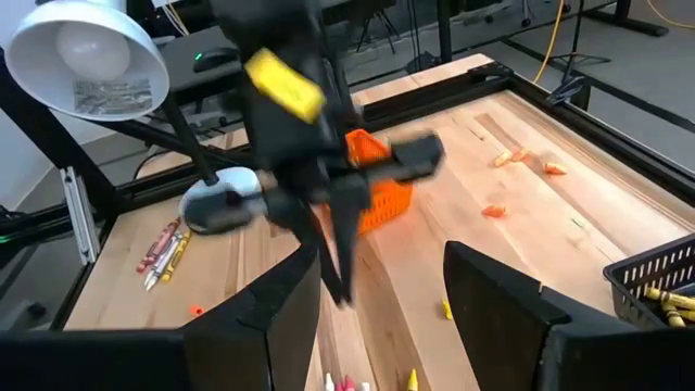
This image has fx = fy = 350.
| alignment offset from the tool axis to the black basket at <659, 267> | Right 23.9 centimeters; down 10.0 centimeters. |
| fingertip-to-yellow crayon at <667, 298> lateral offset | Right 24.7 centimeters. |
| the orange basket at <392, 194> distance from fingertips | 31.1 centimeters. |
| EE-frame vertical error the yellow crayon at <667, 298> | Down 12.5 centimeters. |
| distance from camera to the yellow crayon at <667, 298> | 28.8 centimeters. |
